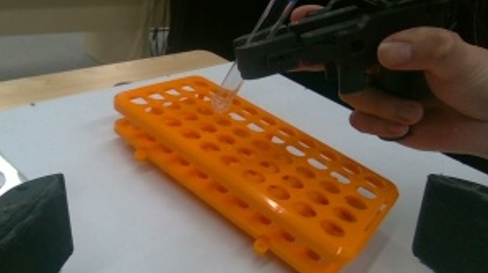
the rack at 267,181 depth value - 27 centimeters
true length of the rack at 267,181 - 24 centimeters
